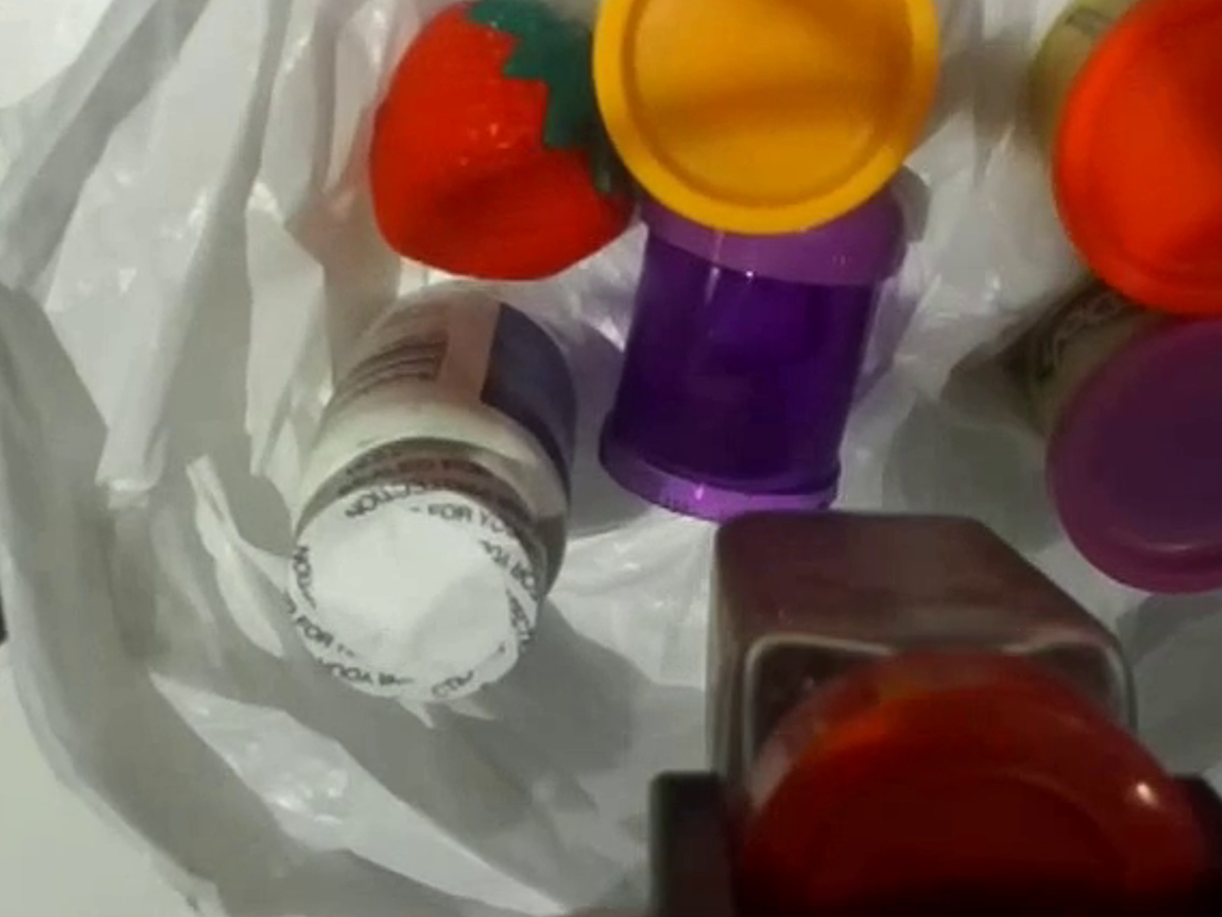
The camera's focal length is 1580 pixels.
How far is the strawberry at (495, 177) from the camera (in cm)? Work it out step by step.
True size: about 4.3 cm
Endpoints: (452, 9), (521, 278)
Size in the image = sqrt((521 - 452)^2 + (278 - 9)^2) = 278 px
Distance from the camera = focal length * true size / size in the image = 1580 * 4.3 / 278 = 24.4 cm
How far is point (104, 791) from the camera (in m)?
0.25
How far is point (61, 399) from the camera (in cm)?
25.1
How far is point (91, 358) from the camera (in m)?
0.25
